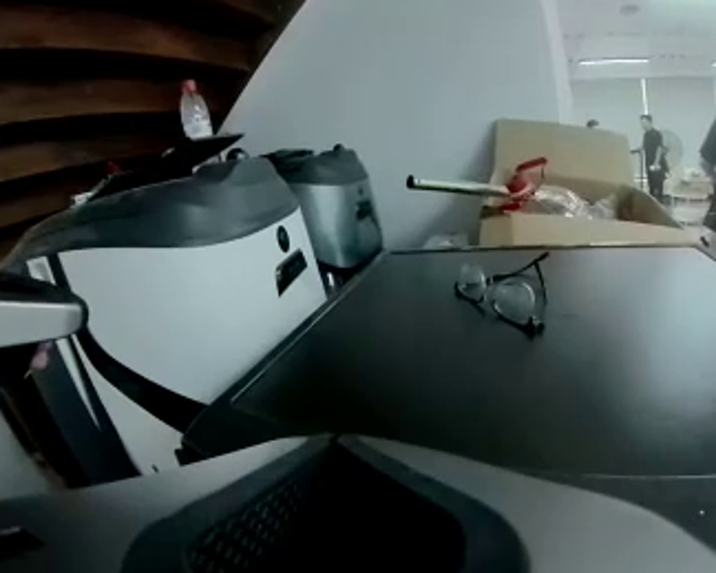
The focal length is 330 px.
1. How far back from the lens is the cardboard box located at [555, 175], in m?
Looks like 1.164 m.
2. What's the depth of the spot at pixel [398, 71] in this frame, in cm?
It's roughly 130.6 cm from the lens.
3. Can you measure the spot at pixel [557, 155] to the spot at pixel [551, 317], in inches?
I get 45.6 in.
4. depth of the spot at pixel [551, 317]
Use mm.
Its depth is about 340 mm.
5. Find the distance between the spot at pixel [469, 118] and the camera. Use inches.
Estimated at 51.8 in.
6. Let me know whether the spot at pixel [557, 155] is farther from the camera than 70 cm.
Yes.
